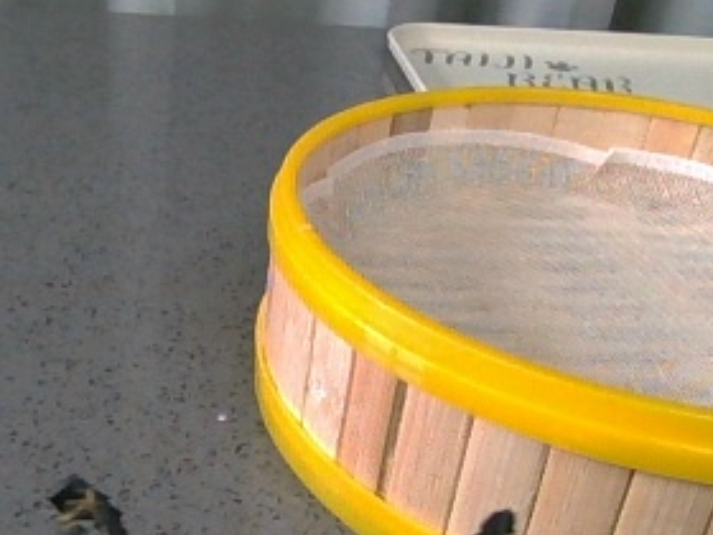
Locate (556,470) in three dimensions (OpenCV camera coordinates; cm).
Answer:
(4.3, 4.4, 22.8)

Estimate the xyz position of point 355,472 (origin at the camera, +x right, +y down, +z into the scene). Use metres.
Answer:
(-0.001, 0.053, 0.261)

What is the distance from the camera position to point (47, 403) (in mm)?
298

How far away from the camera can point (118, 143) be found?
491 millimetres

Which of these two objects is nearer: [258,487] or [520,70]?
[258,487]

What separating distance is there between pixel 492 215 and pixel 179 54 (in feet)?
1.050

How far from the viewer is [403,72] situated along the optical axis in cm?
63.5

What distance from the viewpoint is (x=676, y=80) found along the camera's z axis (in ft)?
2.359

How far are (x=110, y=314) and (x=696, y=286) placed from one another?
0.199 meters

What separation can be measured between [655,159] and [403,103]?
104mm

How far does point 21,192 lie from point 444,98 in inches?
7.21

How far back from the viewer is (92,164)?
0.465m

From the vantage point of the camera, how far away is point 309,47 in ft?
2.234

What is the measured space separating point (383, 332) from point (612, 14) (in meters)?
0.593

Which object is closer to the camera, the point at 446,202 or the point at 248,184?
the point at 446,202

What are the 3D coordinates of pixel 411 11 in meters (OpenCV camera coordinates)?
(0.036, -0.178, 0.743)

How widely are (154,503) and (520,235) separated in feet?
0.575

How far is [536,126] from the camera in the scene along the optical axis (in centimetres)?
41.0

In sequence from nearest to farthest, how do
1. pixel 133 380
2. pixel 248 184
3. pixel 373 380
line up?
pixel 373 380 → pixel 133 380 → pixel 248 184

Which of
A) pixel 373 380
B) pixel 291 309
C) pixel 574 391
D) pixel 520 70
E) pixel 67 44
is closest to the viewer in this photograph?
pixel 574 391

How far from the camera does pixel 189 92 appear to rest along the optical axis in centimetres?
57.6

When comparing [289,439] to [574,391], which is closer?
[574,391]

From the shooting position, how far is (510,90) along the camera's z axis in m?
0.404
